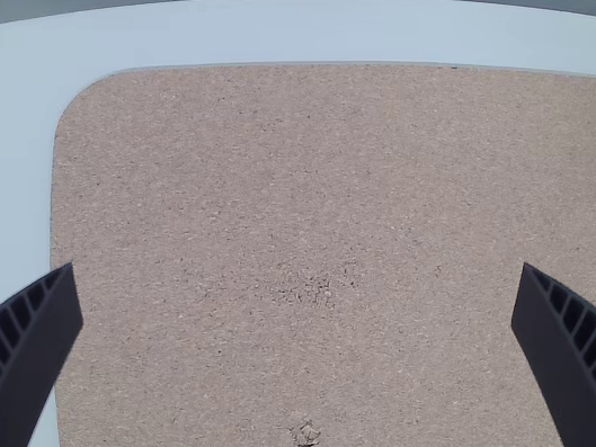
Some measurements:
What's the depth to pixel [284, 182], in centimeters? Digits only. 30.5
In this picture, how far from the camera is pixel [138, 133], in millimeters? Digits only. 304
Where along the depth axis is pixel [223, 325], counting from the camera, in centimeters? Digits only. 28.5
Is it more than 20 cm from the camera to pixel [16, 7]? yep
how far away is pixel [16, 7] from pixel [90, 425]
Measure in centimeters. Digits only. 25.3
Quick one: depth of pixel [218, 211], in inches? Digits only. 11.7
